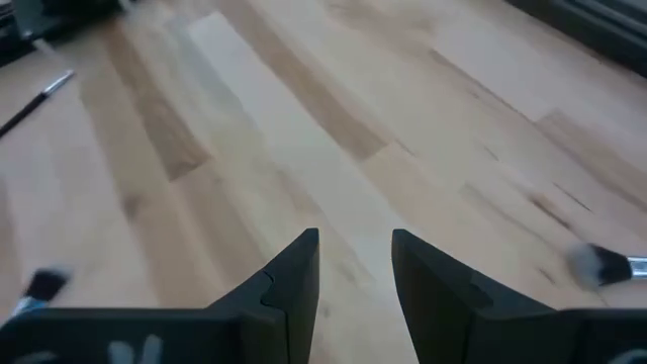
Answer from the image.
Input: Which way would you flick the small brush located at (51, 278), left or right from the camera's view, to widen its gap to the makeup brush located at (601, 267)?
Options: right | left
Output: left
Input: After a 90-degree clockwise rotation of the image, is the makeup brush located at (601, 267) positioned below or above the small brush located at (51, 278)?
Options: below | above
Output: below
